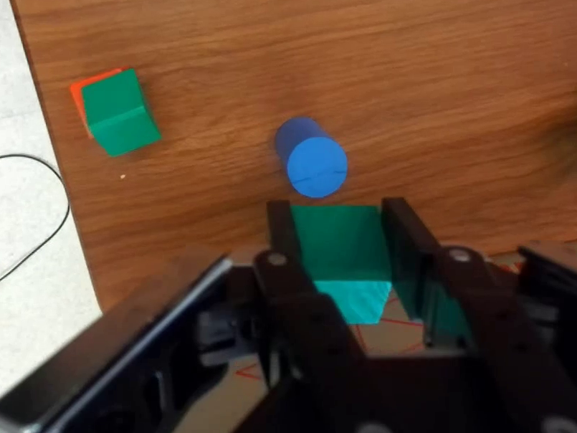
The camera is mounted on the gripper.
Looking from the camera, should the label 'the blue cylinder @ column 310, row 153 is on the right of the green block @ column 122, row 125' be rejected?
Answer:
No.
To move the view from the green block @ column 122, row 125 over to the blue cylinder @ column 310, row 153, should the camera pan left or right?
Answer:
Right.
